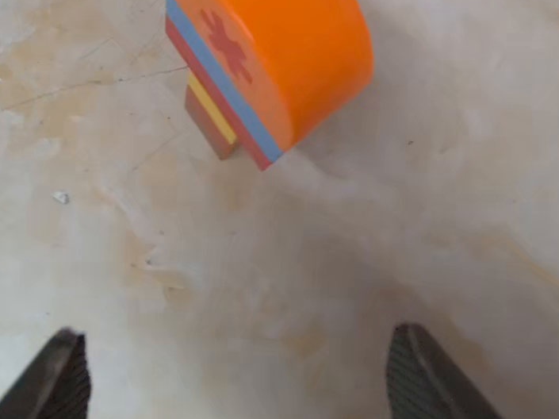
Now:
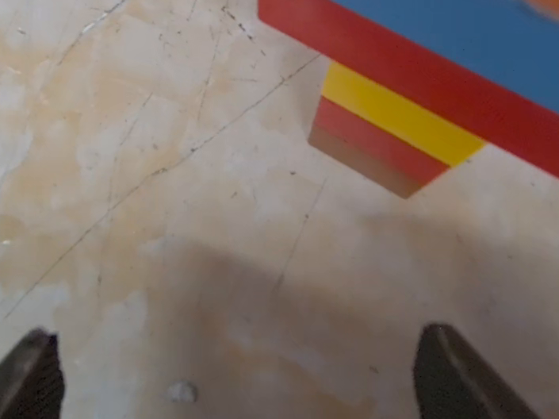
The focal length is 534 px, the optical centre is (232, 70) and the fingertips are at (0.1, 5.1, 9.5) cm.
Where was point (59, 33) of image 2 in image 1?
out of view
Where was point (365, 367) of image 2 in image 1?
[158, 229]
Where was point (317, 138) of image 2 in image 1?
[187, 106]
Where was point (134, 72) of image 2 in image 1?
[107, 21]
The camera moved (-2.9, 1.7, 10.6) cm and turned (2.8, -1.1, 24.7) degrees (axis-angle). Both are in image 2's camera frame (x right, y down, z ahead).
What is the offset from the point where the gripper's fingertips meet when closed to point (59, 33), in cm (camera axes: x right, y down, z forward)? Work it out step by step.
Match in image 1: out of view, so can't triangulate
Depth ≈ 17.2 cm
Right of the camera = (x - centre x) · depth / focal length = (59 - 232) · 17.2 / 534 = -5.6 cm
Down from the camera = (y - centre y) · depth / focal length = (33 - 70) · 17.2 / 534 = -1.2 cm
Offset = (right, down, depth) - fingertips = (-5.6, -1.2, 17.2) - (0.1, 5.1, 9.5) = (-5.7, -6.3, 7.7) cm
Would closing now pinch that exact spot? no
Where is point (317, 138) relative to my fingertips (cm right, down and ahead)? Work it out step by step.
Match in image 1: (187, 106)
Lens distortion: small
Corrected for the turn = (187, 106) rotated by (-2.8, 1.1, -24.7) degrees = (222, 145)
Parallax in x = 222 - 317 = -95 px
Pixels from centre = 222 - 232 = -10 px
Depth = (focal length · move right - pixels from centre · move ahead) / parallax = (534 · (-2.9) - (-10) · 10.6) / (-95) = (-1548.6 - (-106)) / (-95) = -1442.6 / (-95) = 15.2 cm
Right of the camera = (x - centre x) · depth / focal length = (317 - 232) · 15.2 / 534 = 2.4 cm
Down from the camera = (y - centre y) · depth / focal length = (138 - 70) · 15.2 / 534 = 1.9 cm
Offset = (right, down, depth) - fingertips = (2.4, 1.9, 15.2) - (0.1, 5.1, 9.5) = (2.3, -3.2, 5.7) cm
Would closing now pinch that exact spot? no
